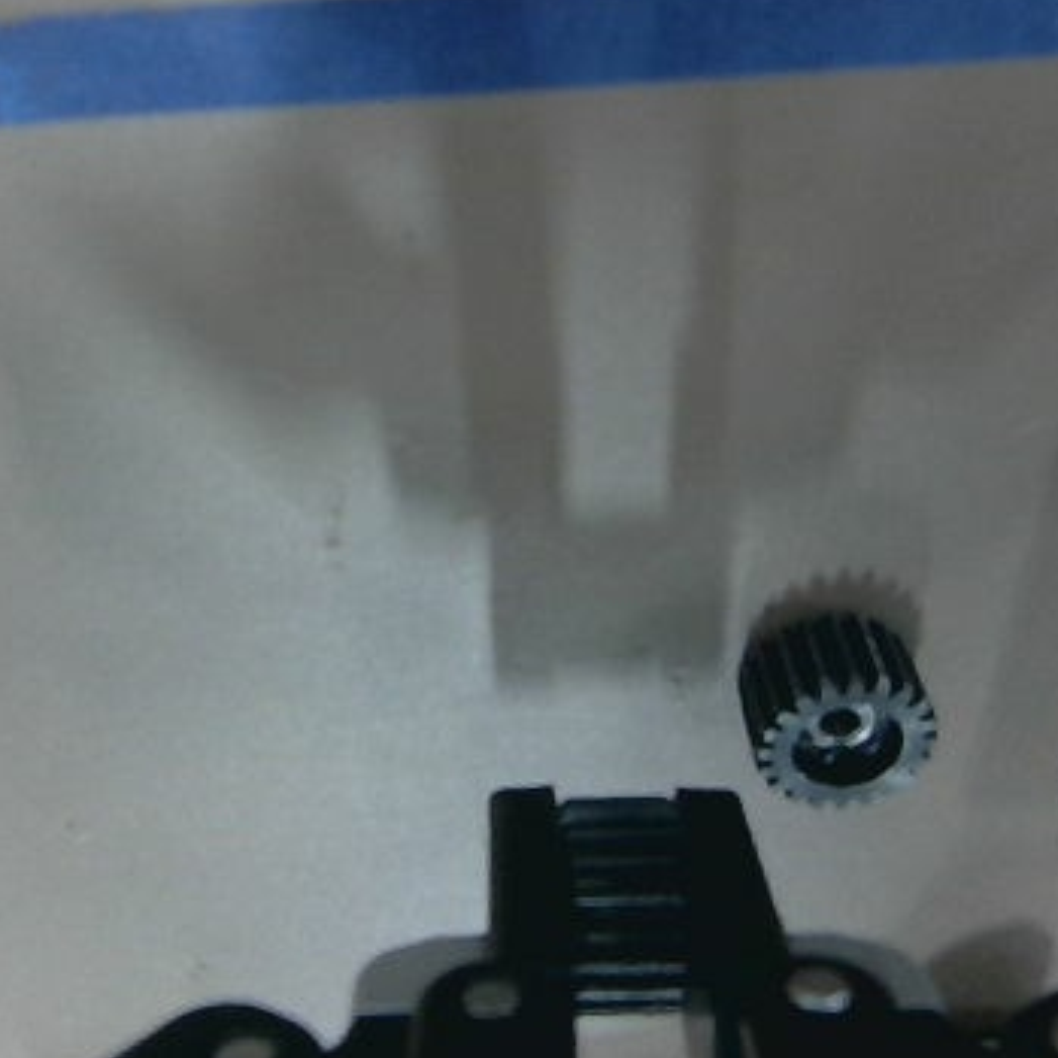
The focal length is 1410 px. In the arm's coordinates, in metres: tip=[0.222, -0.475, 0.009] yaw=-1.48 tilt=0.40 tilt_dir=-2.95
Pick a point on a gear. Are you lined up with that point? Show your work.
Gear: at (838, 707)
Spot straight below the gripper: (596, 751)
Gap right in the image: about 0.026 m
Gap up in the image: about 0.015 m
Image right, in the arm's axes = (cos(yaw), sin(yaw)) = (cos(-1.48), sin(-1.48)) = (0.091, -0.996)
Image up, in the arm's axes = (-sin(yaw), cos(yaw)) = (0.996, 0.091)
Move = gap right * image right + gap up * image up = 0.026 * (0.091, -0.996) + 0.015 * (0.996, 0.091) = (0.017, -0.025) m
Target = tip + move = (0.222, -0.475) + (0.017, -0.025) = (0.239, -0.500) m
Distance to move = sqrt(0.017^2 + (-0.025)^2) = 0.030 m
Lined up (within 0.02 m)? 0.030 >= 0.02, so no
